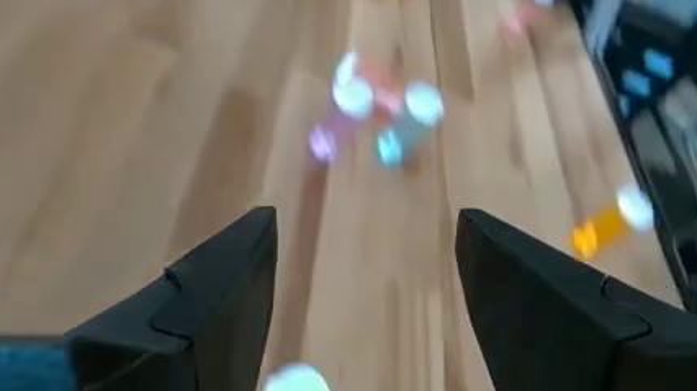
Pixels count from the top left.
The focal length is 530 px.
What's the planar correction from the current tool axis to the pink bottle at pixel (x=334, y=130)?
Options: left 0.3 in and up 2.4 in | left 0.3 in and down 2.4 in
left 0.3 in and down 2.4 in
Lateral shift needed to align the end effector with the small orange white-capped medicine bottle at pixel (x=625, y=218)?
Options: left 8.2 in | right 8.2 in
right 8.2 in
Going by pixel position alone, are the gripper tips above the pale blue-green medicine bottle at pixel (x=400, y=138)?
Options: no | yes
no
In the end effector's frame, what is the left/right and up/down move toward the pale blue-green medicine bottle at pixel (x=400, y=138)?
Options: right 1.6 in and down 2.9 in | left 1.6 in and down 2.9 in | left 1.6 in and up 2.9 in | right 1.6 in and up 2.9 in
right 1.6 in and down 2.9 in
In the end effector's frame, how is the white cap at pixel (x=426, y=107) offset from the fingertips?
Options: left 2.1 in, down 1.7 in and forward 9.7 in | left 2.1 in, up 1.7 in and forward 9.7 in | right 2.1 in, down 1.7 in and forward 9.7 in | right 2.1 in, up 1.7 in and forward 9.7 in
right 2.1 in, down 1.7 in and forward 9.7 in
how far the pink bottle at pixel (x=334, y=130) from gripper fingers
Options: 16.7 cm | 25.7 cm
25.7 cm
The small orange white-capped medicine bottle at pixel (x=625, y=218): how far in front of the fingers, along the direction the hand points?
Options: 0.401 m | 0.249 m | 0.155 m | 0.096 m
0.249 m
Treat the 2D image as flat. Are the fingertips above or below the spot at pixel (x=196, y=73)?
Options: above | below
below
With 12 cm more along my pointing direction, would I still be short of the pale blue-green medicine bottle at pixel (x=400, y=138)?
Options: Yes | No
Yes
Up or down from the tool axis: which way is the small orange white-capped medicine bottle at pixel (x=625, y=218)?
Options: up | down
down
